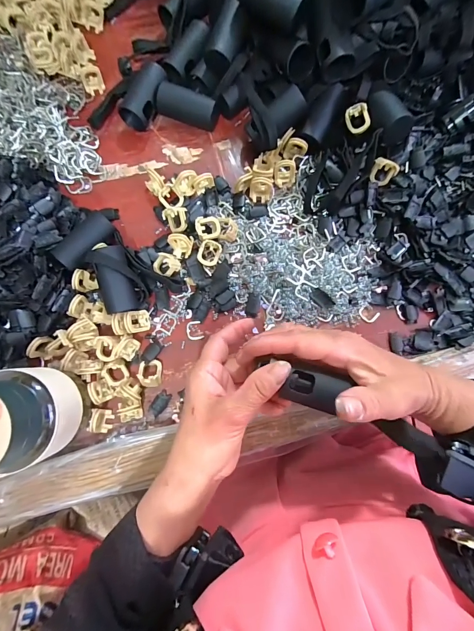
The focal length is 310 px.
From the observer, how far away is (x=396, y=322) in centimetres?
32.2

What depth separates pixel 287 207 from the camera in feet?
1.08

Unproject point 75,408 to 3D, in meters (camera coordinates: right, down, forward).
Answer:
(-0.138, 0.079, 0.263)

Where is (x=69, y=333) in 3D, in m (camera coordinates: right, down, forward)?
(-0.157, 0.016, 0.290)

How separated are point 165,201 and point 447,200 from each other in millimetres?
297

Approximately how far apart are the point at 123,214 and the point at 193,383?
21.1 cm

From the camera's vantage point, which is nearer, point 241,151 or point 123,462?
point 123,462

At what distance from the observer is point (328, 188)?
1.050 feet

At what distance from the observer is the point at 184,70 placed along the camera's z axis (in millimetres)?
324

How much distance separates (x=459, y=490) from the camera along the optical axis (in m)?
0.23

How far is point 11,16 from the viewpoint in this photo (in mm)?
327

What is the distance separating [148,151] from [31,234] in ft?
0.49

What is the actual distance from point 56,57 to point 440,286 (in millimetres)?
467

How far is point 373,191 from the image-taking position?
12.53 inches

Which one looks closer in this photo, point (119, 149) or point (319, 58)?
point (319, 58)

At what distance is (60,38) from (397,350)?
0.49 meters

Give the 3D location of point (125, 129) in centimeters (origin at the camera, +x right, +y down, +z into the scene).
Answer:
(-12.3, -20.7, 34.2)

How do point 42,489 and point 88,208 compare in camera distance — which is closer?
point 42,489

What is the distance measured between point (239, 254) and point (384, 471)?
0.880ft

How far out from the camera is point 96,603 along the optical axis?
8.08 inches

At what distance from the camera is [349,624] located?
14.5cm
